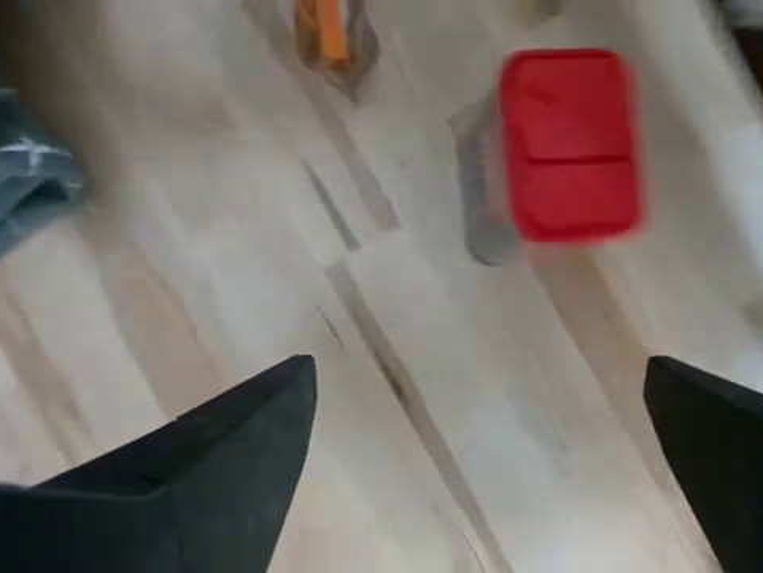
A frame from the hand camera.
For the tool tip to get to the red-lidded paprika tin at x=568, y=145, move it 33 millimetres right, 40 millimetres up and 79 millimetres forward.
